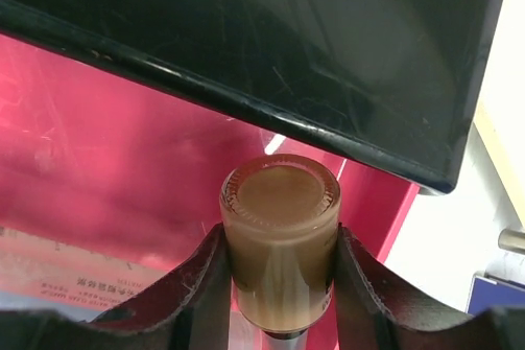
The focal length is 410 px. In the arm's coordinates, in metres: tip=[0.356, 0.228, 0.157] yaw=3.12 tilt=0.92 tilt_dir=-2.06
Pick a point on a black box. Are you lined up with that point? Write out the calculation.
Black box: at (271, 10)
Going straight down, the gripper lands at: (285, 235)
Gap right in the picture ~ -0.027 m
Gap up in the picture ~ 0.063 m
Picture right, in the arm's axes = (cos(yaw), sin(yaw)) = (cos(3.12), sin(3.12)) = (-1.000, 0.022)
Picture up, in the arm's axes = (-sin(yaw), cos(yaw)) = (-0.022, -1.000)
Move = gap right * picture right + gap up * picture up = -0.027 * (-1.000, 0.022) + 0.063 * (-0.022, -1.000) = (0.026, -0.064) m
New position = tip + move = (0.356, 0.228) + (0.026, -0.064) = (0.382, 0.164) m
Distance to move = sqrt(0.026**2 + (-0.064)**2) = 0.069 m
Lined up (within 0.02 m)? 0.069 >= 0.02, so no
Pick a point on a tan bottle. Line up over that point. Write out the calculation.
Tan bottle: at (280, 209)
Going straight down, the gripper lands at: (285, 235)
Gap right in the picture ~ -0.015 m
Gap up in the picture ~ 0.014 m
Picture right, in the arm's axes = (cos(yaw), sin(yaw)) = (cos(3.12), sin(3.12)) = (-1.000, 0.022)
Picture up, in the arm's axes = (-sin(yaw), cos(yaw)) = (-0.022, -1.000)
Move = gap right * picture right + gap up * picture up = -0.015 * (-1.000, 0.022) + 0.014 * (-0.022, -1.000) = (0.015, -0.014) m
New position = tip + move = (0.356, 0.228) + (0.015, -0.014) = (0.371, 0.214) m
Distance to move = sqrt(0.015**2 + (-0.014)**2) = 0.021 m
Lined up before moving (within 0.02 m)? 0.021 >= 0.02, so no
